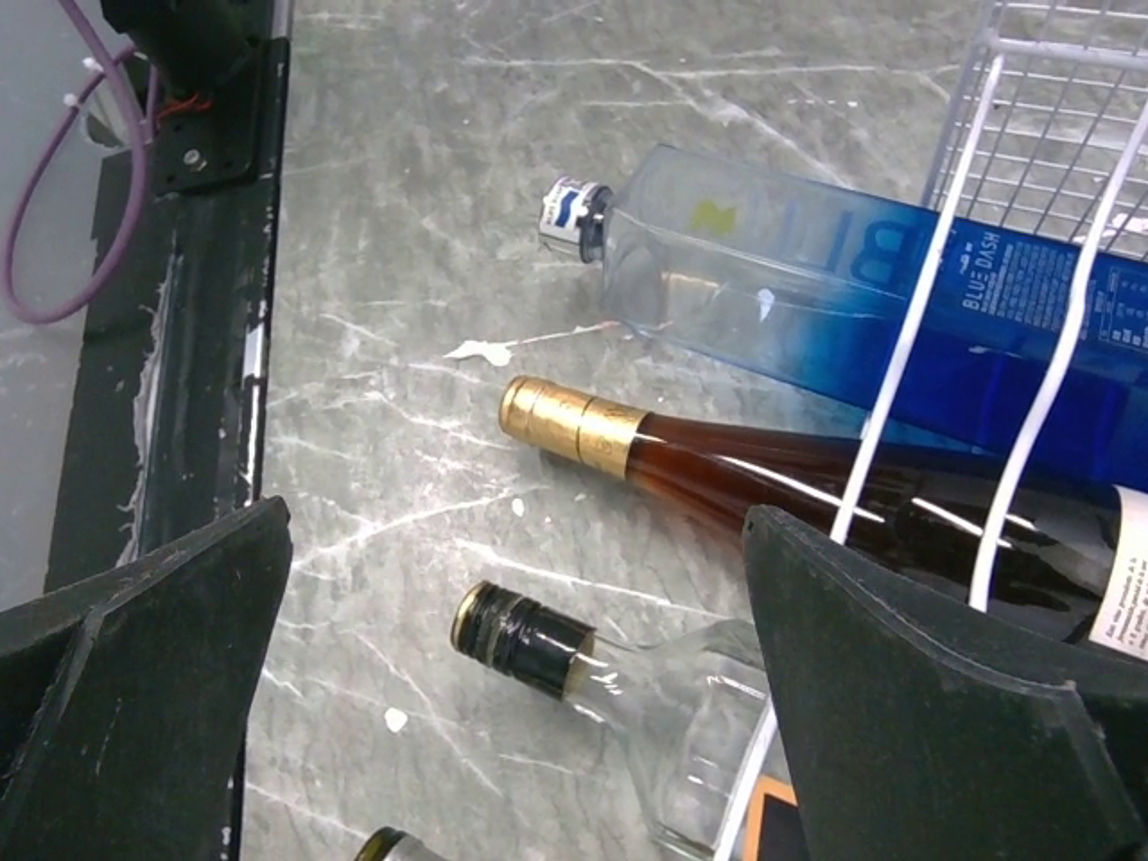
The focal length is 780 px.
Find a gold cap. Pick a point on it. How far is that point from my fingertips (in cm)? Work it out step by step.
Where the fingertips would meet: at (511, 525), depth ≈ 14.9 cm
Gold cap: at (576, 426), depth ≈ 31.9 cm
Ahead = object depth - fingertip depth = 31.9 - 14.9 = 17.0 cm
Right of the fingertips ≈ 2.0 cm
Down from the fingertips ≈ -1.9 cm
Straight-line distance = √(ahead² + right² + down²) = √(17.0² + 2.0² + (-1.9)²) = 17.2 cm
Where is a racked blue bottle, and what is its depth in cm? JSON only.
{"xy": [763, 260], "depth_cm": 28.7}
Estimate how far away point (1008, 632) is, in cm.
8.4
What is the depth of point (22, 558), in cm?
41.0
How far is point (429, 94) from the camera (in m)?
0.465
